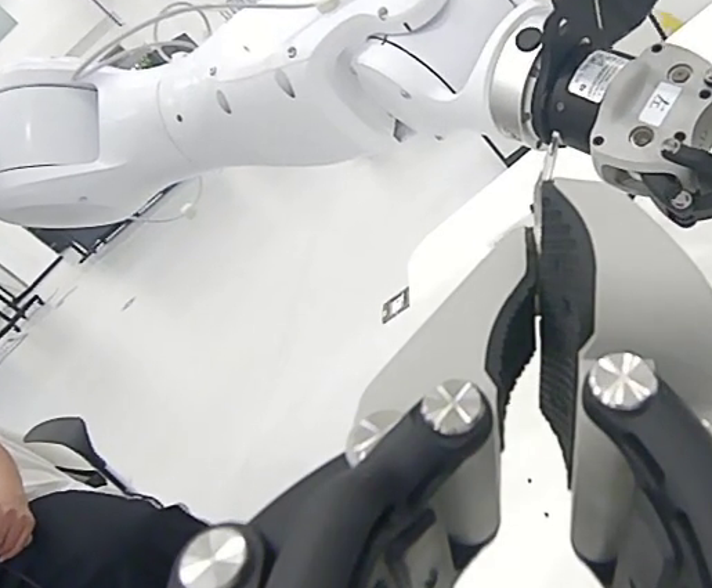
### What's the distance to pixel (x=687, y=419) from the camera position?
78 millimetres

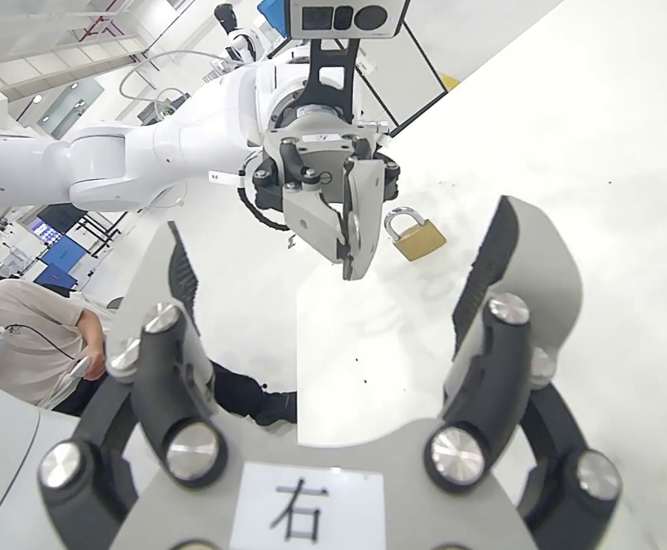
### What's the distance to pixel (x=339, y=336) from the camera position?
399 millimetres

